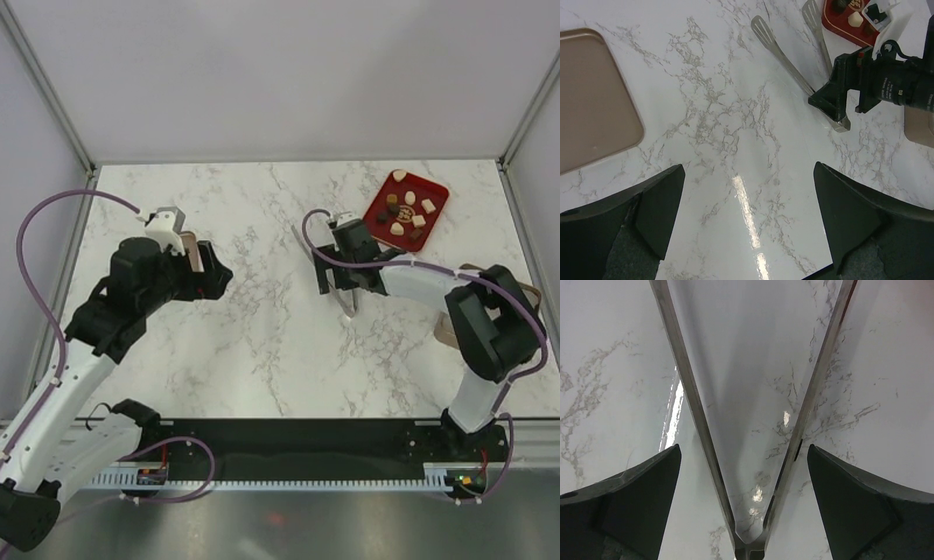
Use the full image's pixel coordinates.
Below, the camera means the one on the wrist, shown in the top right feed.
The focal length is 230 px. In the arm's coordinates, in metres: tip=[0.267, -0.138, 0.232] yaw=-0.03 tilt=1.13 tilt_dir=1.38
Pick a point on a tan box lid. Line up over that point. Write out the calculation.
Tan box lid: pixel (594, 99)
Going straight down, the gripper lands at: (704, 182)
Gap right in the image ~ -0.161 m
Gap up in the image ~ 0.115 m
Image right, in the arm's axes = (cos(yaw), sin(yaw)) = (cos(-0.03), sin(-0.03)) = (1.000, -0.030)
Image up, in the arm's axes = (-sin(yaw), cos(yaw)) = (0.030, 1.000)
Move = gap right * image right + gap up * image up = -0.161 * (1.000, -0.030) + 0.115 * (0.030, 1.000) = (-0.158, 0.120) m
Target = tip + move = (0.267, -0.138) + (-0.158, 0.120) = (0.109, -0.018) m
Length of the move = sqrt((-0.158)**2 + 0.120**2) = 0.198 m
Lined up already (within 0.02 m)? 0.198 >= 0.02, so no
